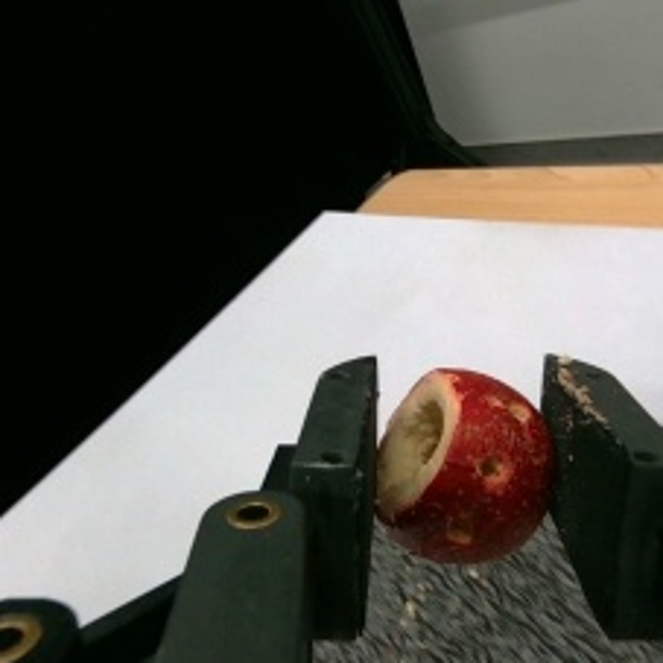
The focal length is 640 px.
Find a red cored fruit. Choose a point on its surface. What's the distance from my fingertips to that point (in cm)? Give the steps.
Where the fingertips would meet: at (454, 387), depth ≈ 11.2 cm
Red cored fruit: at (465, 465), depth ≈ 8.5 cm
Ahead = object depth - fingertip depth = 8.5 - 11.2 = -2.7 cm
Right of the fingertips ≈ -0.1 cm
Down from the fingertips ≈ 0.9 cm
Straight-line distance = sqrt(ahead^2 + right^2 + down^2) = sqrt((-2.7)^2 + (-0.1)^2 + 0.9^2) = 2.8 cm
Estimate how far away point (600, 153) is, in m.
1.322
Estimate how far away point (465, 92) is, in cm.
143.7
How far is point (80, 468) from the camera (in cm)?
47.4
